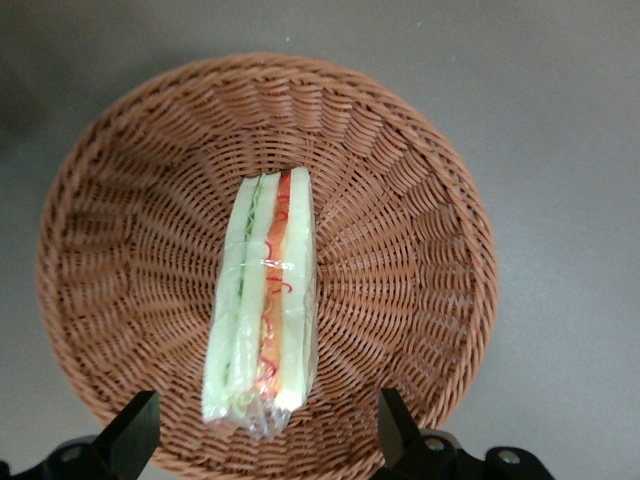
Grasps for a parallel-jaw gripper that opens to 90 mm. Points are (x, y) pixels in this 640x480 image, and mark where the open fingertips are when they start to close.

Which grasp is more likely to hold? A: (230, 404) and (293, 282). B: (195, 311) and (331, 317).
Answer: B

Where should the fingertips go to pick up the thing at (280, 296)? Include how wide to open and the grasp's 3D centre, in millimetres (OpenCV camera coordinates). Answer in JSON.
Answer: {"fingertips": [[197, 287], [333, 295]], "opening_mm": 80, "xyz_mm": [-34, 27, 229]}

